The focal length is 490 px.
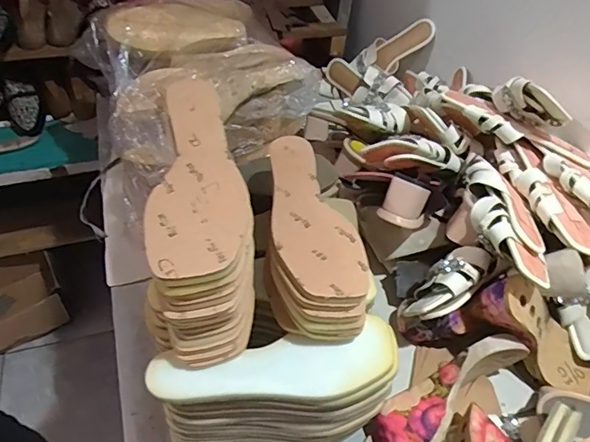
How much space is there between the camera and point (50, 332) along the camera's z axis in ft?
4.949

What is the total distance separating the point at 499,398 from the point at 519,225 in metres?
0.250

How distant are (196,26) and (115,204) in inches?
12.74

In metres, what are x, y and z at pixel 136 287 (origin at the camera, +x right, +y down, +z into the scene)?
(-0.238, 0.100, 0.740)

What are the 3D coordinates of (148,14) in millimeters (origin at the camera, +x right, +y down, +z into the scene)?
(-224, -316, 750)

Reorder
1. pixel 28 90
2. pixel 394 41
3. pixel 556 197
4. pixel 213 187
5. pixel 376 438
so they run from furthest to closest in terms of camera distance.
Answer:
pixel 28 90
pixel 394 41
pixel 556 197
pixel 376 438
pixel 213 187

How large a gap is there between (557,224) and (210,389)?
46.5cm

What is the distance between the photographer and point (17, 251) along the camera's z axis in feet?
4.936

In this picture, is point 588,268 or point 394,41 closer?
point 588,268

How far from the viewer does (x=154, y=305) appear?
1.730 feet

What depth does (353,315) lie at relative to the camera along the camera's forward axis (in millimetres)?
461

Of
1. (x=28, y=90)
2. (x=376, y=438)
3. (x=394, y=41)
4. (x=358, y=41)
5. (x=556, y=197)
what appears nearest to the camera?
(x=376, y=438)

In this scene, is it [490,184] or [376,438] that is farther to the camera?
[490,184]

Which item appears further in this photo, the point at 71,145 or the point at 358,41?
the point at 358,41

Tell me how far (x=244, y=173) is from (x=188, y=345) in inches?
11.20

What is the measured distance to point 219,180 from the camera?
1.454 ft

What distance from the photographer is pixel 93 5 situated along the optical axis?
1172mm

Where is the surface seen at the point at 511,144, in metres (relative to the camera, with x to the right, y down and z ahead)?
(0.325, -0.115, 0.720)

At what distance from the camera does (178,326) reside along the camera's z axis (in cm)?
43.3

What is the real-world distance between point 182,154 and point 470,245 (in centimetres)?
39.6

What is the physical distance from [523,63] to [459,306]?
1.811 ft

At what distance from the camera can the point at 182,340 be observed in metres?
0.445

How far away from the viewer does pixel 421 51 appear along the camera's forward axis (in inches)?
42.47
